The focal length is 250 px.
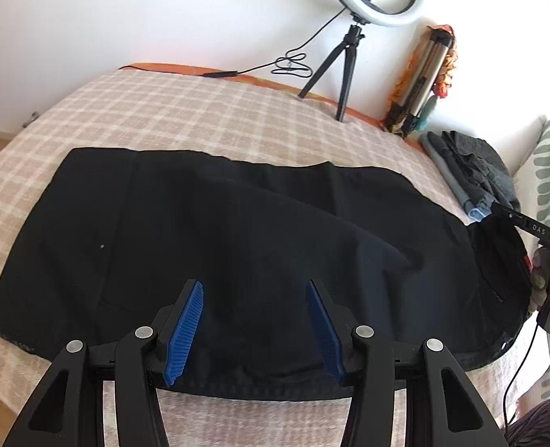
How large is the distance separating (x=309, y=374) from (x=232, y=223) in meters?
0.128

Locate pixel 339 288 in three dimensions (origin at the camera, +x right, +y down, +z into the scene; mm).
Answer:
(50, 49, 179)

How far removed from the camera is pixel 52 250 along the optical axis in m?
0.127

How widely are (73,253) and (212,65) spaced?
51.7 cm

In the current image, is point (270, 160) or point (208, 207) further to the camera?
point (270, 160)

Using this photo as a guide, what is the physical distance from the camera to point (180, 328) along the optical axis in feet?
0.254

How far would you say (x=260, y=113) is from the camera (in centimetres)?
35.1

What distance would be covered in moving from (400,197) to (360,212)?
0.283 ft

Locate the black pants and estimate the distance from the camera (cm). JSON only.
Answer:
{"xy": [219, 227], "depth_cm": 19.2}

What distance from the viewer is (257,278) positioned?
173mm

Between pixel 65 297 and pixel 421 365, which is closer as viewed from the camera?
pixel 421 365

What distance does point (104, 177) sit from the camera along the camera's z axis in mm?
184

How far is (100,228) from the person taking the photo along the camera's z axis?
0.154 meters

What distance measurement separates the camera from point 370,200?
0.901 feet

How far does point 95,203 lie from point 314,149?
10.60 inches

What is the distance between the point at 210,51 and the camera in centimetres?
44.7

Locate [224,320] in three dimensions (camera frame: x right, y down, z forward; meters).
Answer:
(-0.031, 0.061, 0.146)

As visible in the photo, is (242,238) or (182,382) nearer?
(182,382)
